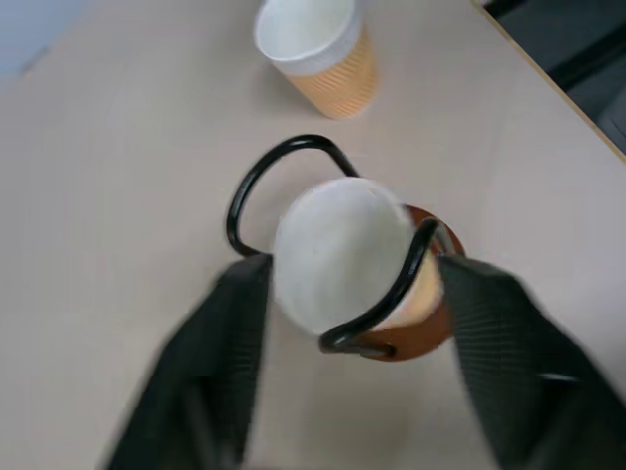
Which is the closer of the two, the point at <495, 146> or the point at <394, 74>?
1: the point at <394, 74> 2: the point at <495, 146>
2
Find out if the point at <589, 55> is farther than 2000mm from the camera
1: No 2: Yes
1
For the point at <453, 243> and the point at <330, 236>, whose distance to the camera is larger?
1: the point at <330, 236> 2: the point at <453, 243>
2
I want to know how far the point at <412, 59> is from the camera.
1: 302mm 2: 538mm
1
